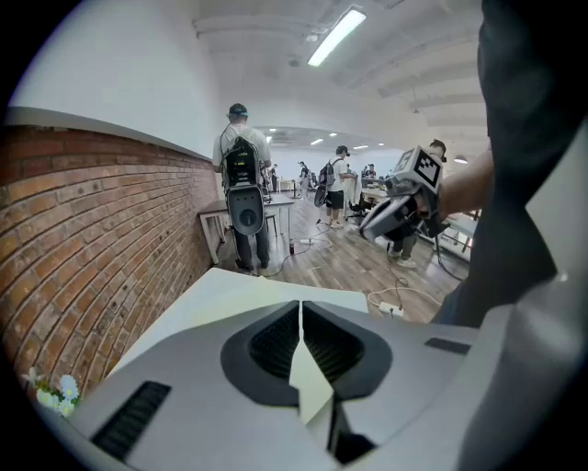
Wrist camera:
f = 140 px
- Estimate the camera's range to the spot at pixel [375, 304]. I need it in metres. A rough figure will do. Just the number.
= 1.16
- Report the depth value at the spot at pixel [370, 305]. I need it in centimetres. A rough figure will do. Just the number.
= 115
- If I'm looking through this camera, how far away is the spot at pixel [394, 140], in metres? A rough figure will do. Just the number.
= 3.24
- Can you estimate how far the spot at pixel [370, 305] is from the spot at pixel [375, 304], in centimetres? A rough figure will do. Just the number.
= 6
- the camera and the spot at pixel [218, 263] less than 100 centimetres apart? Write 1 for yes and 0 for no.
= 0
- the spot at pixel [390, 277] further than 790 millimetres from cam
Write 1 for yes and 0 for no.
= 1
